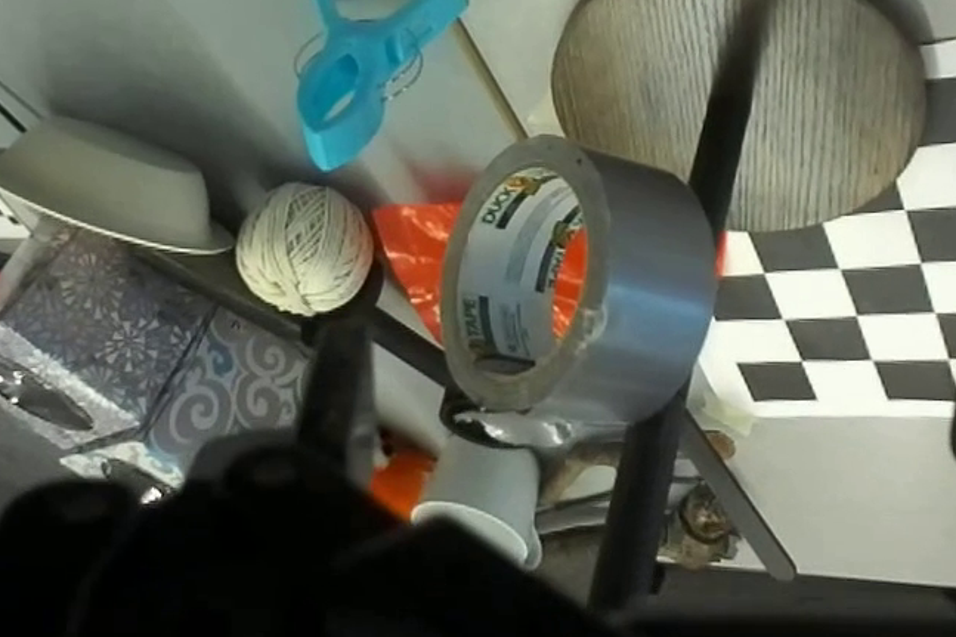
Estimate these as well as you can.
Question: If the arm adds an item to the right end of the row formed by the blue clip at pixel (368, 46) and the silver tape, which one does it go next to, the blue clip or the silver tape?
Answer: The silver tape.

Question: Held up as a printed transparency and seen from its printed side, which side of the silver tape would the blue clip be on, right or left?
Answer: Left.

